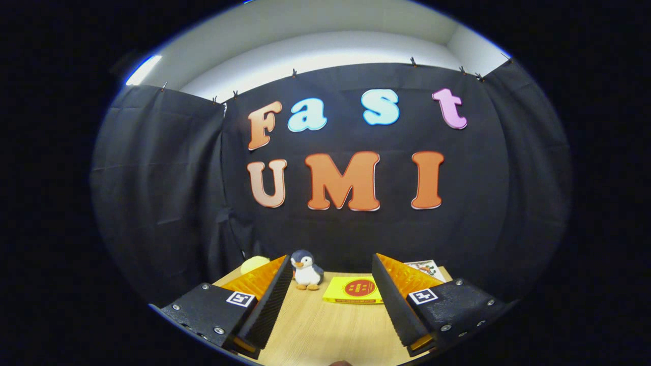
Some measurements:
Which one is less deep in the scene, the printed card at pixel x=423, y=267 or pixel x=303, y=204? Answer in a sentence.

Of the two, the printed card at pixel x=423, y=267 and pixel x=303, y=204, the one nearest the camera is the printed card at pixel x=423, y=267.

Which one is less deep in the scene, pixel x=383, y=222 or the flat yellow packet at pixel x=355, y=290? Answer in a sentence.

Of the two, pixel x=383, y=222 and the flat yellow packet at pixel x=355, y=290, the one nearest the camera is the flat yellow packet at pixel x=355, y=290.

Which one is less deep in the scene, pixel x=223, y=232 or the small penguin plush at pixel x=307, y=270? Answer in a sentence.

Of the two, pixel x=223, y=232 and the small penguin plush at pixel x=307, y=270, the one nearest the camera is the small penguin plush at pixel x=307, y=270.

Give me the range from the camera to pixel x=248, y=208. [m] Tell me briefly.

The range from the camera to pixel x=248, y=208 is 1.046 m.

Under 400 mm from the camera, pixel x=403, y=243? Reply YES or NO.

NO

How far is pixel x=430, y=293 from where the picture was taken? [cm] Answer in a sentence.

From the viewpoint of this photo, pixel x=430, y=293 is 6.8 cm away.

